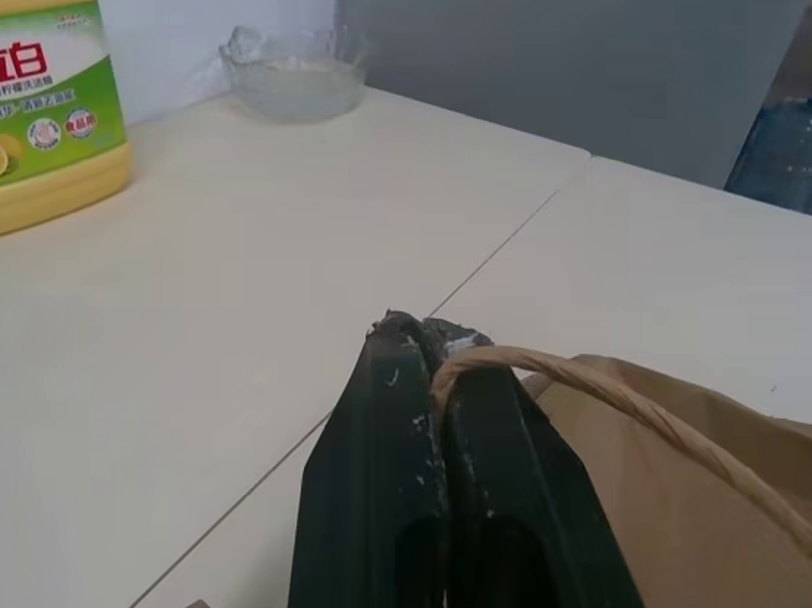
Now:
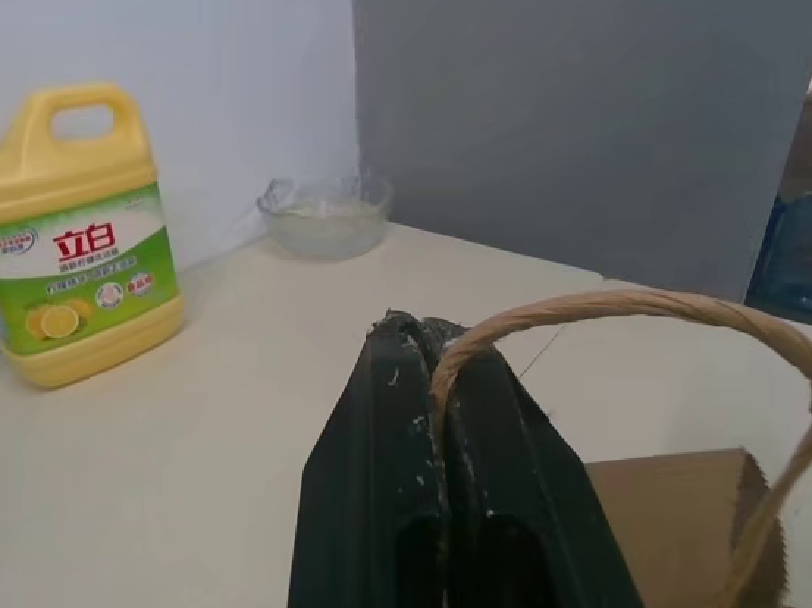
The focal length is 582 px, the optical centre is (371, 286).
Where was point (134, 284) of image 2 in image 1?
[73, 123]
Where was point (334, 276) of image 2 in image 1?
[303, 138]
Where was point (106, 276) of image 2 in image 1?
[39, 110]
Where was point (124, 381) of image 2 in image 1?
[64, 234]
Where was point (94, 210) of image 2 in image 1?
[18, 24]
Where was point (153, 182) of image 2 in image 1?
[92, 0]
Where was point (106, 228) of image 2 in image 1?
[35, 49]
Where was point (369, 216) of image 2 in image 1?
[344, 73]
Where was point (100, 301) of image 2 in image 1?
[33, 140]
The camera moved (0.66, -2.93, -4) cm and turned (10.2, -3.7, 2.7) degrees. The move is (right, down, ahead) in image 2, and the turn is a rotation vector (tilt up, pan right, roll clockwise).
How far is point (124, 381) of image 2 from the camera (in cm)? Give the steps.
Match in image 1: (64, 234)
Lens distortion: small
Corrected for the turn = (64, 234) rotated by (-10.2, 3.7, -2.7) degrees = (110, 351)
Disparity in y = 351 − 381 = -30 px
Pixels from centre = 351 − 286 = 65 px
Depth = (focal length × move down − pixels from centre × move ahead) ÷ disparity = (582 × (-2.93) − 65 × (-4)) ÷ (-30) = (-1705.26 − (-260)) ÷ (-30) = -1445.26 ÷ (-30) = 48.2 cm
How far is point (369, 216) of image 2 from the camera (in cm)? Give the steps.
Match in image 1: (344, 73)
Lens distortion: small
Corrected for the turn = (344, 73) rotated by (-10.2, 3.7, -2.7) degrees = (375, 185)
Disparity in y = 185 − 216 = -31 px
Pixels from centre = 185 − 286 = -101 px
Depth = (focal length × move down − pixels from centre × move ahead) ÷ disparity = (582 × (-2.93) − (-101) × (-4)) ÷ (-31) = (-1705.26 − 404) ÷ (-31) = -2109.26 ÷ (-31) = 68.0 cm
